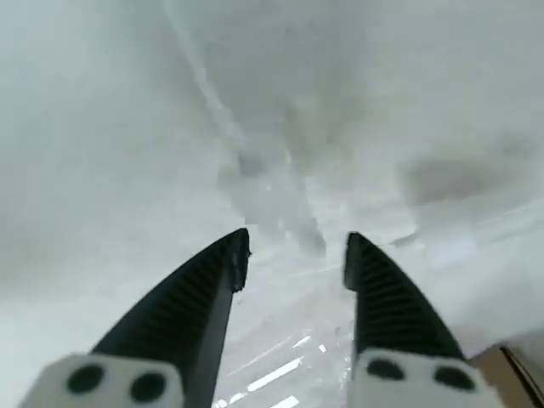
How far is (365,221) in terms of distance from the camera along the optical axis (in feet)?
0.53

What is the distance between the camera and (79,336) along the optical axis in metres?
0.20

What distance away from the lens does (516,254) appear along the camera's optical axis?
0.561 ft

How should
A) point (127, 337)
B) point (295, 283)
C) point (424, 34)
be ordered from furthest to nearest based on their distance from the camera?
point (295, 283) → point (424, 34) → point (127, 337)

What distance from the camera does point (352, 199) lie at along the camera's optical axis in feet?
0.51

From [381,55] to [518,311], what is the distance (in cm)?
14.4

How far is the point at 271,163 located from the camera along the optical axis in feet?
0.49

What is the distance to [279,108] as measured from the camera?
0.457ft

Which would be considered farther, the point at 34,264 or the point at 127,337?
the point at 34,264

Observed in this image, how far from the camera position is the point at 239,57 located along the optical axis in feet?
0.43

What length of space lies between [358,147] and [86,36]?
0.335 feet

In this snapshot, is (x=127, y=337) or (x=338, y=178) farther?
(x=338, y=178)

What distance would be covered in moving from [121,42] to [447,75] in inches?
4.33

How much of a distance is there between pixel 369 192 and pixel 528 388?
12.9 centimetres

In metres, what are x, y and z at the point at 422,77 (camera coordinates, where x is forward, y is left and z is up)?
(0.129, -0.048, 0.043)

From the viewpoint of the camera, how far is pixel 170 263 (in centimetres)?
17.1

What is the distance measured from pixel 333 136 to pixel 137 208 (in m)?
0.08

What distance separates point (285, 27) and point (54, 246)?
0.442 feet

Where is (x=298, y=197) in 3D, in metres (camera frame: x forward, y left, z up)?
(0.156, -0.008, 0.003)

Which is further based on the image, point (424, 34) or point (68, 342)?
point (68, 342)

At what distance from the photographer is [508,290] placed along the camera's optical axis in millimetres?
180

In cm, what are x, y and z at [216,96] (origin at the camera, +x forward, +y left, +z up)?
(13.8, 2.3, 3.9)

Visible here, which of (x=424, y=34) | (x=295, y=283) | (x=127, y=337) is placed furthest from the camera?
(x=295, y=283)
